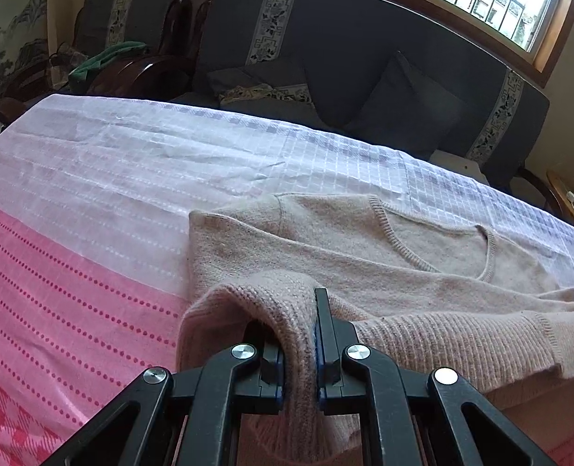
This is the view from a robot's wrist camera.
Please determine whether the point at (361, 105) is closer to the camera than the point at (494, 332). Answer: No
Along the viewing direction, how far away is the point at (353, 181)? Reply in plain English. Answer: Somewhere near 32.0 cm.
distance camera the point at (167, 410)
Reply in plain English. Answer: Maybe 6.3 cm.
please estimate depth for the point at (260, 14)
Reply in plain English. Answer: 86.6 cm, roughly.
